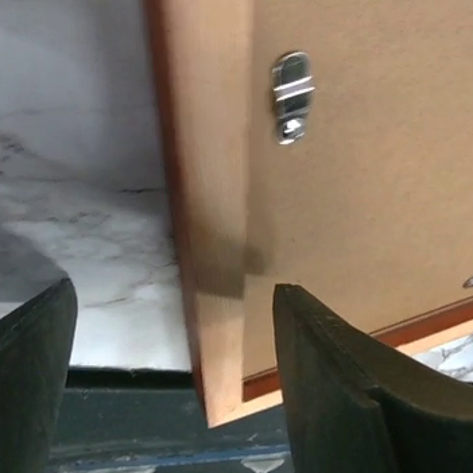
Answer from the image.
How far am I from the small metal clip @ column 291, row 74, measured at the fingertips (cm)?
6.9 cm
